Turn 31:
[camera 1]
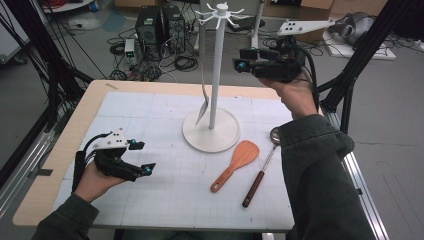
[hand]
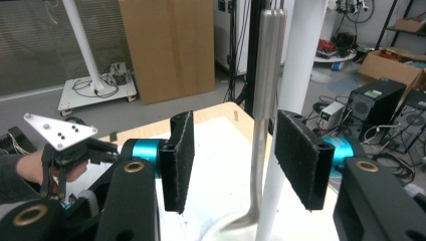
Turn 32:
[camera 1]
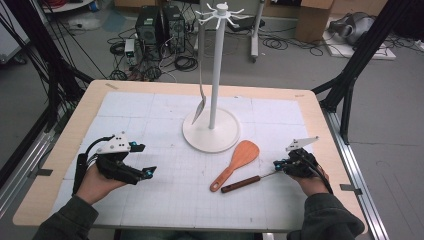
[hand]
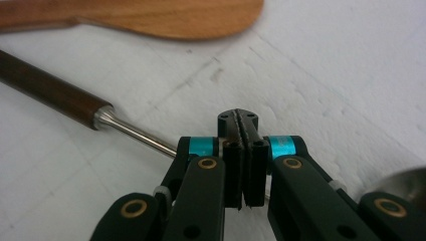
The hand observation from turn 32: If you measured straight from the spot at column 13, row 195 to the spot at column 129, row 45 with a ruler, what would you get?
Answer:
I'd say 0.11 metres.
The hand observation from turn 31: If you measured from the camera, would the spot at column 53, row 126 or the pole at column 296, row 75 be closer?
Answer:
The pole at column 296, row 75 is nearer.
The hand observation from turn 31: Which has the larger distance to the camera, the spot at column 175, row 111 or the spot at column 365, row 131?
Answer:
I'd go with the spot at column 175, row 111.
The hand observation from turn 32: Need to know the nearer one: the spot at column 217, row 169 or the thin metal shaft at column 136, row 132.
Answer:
The spot at column 217, row 169, by the look of it.
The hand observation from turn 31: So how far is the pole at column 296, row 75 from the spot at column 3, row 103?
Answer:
About 2.94 metres.
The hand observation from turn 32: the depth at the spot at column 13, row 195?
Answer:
The depth is 0.12 metres.
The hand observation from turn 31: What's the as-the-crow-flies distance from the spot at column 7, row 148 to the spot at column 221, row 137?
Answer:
Best guess: 1.64 metres.
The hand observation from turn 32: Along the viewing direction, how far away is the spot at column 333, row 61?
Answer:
About 0.13 metres from the camera.
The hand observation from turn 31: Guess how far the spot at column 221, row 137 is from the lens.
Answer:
Around 0.66 metres.
